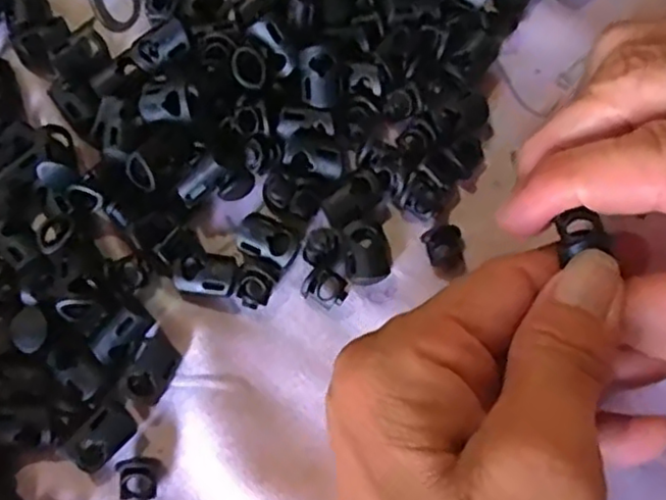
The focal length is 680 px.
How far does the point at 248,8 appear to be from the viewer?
235 millimetres

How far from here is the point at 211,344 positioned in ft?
0.71

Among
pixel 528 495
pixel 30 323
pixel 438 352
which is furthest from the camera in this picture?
pixel 30 323

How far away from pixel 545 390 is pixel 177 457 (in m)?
0.12

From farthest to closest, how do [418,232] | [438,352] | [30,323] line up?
[418,232] > [30,323] > [438,352]

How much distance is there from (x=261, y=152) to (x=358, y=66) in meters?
0.05

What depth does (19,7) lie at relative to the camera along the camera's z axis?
24.2cm

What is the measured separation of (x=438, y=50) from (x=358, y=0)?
1.33 inches

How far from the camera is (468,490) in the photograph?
135 millimetres

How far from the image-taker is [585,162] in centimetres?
17.0

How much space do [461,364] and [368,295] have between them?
0.07 meters

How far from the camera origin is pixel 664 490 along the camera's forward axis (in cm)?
20.7

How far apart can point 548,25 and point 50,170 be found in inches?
7.08

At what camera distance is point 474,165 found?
0.23m

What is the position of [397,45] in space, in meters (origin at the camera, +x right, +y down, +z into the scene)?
(0.022, -0.071, 0.236)

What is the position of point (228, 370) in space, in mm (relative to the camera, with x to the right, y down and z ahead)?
(-33, 38, 215)

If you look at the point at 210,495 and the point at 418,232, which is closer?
the point at 210,495

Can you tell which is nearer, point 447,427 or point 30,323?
point 447,427

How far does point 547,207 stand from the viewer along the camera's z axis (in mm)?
175

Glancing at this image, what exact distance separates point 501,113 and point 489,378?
11.4cm

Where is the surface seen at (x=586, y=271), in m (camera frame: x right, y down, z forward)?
(0.064, 0.005, 0.171)

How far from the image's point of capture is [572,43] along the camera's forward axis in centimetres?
24.5

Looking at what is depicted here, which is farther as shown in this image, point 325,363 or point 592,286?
point 325,363
